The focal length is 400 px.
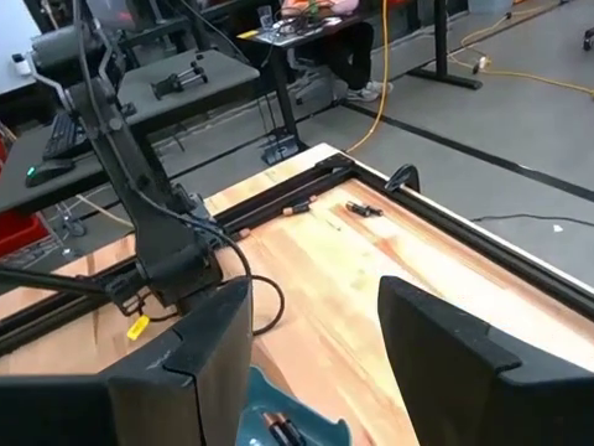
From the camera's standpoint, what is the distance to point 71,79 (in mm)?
424

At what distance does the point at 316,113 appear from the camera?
3.45 m

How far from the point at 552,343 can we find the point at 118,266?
0.67 m

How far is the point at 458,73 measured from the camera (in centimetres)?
339.1

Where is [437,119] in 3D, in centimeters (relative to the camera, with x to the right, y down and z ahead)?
(98.4, -72.6, 284.2)

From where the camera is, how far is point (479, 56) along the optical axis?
3.56 meters

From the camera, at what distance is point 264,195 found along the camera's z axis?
805 mm

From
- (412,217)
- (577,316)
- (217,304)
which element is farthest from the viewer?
(412,217)

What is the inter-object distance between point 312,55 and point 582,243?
2109 mm

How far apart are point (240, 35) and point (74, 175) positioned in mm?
2253

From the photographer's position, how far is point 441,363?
73 millimetres

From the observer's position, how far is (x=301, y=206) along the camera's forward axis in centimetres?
75.7

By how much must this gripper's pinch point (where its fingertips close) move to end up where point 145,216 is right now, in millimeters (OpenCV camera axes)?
(-174, -26, 326)

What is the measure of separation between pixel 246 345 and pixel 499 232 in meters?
1.96

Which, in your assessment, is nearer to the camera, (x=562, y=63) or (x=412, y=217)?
(x=412, y=217)

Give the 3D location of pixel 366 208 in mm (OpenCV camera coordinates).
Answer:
(122, -25, 708)

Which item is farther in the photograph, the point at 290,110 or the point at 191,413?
the point at 290,110

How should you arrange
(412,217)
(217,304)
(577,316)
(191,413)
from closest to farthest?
(191,413), (217,304), (577,316), (412,217)

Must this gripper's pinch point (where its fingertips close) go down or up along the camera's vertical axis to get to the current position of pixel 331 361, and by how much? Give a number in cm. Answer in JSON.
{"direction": "down", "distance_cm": 14.9}

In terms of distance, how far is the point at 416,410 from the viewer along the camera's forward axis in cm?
8.4

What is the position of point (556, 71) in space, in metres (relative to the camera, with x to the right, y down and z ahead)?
(1.914, -1.121, 3.002)

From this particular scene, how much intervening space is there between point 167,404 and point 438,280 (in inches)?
21.47

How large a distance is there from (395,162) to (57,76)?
2282 millimetres

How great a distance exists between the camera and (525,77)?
10.012 feet

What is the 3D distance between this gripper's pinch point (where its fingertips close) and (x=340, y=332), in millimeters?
429

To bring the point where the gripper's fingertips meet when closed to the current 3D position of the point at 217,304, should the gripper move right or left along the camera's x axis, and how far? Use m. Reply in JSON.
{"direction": "left", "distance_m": 0.024}

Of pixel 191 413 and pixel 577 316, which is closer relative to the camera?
pixel 191 413
